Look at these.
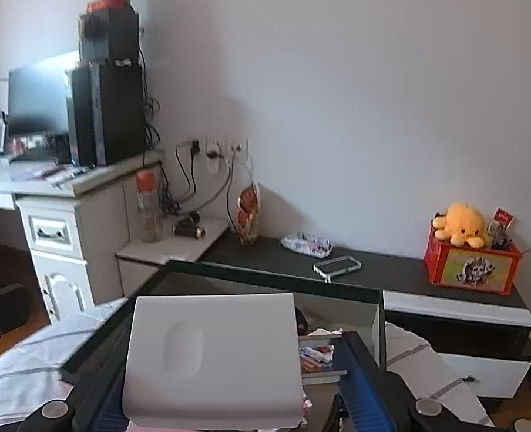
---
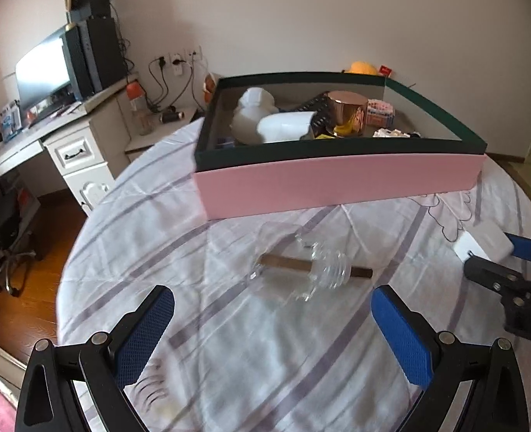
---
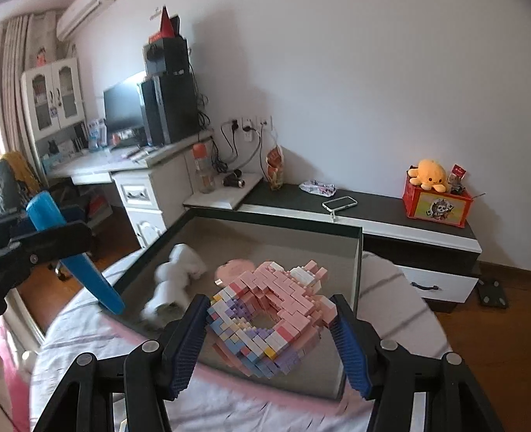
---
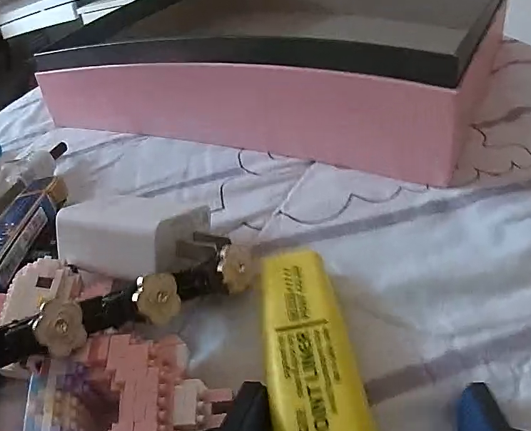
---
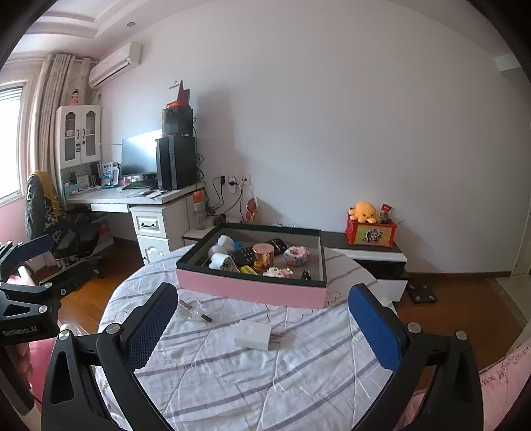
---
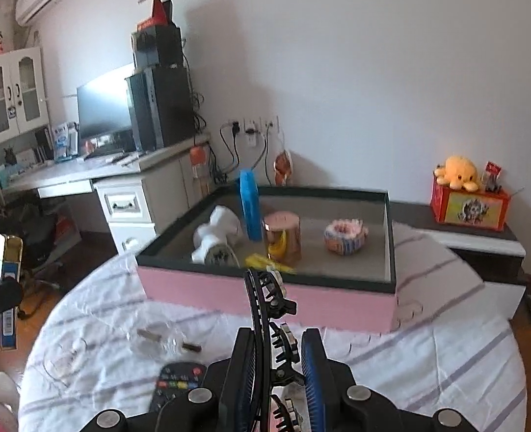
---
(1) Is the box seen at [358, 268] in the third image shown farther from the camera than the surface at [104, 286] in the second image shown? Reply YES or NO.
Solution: YES.
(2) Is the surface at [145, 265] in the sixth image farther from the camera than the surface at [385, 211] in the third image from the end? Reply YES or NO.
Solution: YES.
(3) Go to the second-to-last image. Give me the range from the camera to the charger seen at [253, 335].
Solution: 25 cm.
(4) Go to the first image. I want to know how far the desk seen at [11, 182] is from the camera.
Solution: 105 cm.
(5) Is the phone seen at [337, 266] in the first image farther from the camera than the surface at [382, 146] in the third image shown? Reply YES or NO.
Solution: YES.
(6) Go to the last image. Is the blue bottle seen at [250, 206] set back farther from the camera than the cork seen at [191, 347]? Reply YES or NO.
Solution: YES.
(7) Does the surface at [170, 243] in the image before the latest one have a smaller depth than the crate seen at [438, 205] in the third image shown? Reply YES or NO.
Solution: NO.
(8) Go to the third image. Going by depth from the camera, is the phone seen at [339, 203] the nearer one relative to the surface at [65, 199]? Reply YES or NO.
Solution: YES.
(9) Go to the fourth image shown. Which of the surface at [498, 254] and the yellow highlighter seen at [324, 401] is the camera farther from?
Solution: The surface at [498, 254].
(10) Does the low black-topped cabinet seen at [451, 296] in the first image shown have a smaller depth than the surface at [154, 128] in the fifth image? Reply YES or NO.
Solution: YES.
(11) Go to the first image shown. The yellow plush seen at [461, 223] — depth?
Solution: 106 cm.
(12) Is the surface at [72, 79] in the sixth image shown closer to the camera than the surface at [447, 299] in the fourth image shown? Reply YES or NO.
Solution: NO.
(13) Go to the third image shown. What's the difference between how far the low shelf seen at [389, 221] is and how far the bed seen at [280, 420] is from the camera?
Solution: 80 cm.
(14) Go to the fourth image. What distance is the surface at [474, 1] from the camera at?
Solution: 30 cm.
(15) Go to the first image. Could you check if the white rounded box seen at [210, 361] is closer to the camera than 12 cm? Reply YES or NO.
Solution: YES.
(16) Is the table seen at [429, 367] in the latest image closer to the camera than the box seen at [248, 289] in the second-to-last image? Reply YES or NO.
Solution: YES.
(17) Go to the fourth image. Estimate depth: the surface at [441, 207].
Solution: 16 cm.
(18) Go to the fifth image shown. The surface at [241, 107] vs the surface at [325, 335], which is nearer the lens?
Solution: The surface at [325, 335].
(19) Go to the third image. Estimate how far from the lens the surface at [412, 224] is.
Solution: 92 cm.
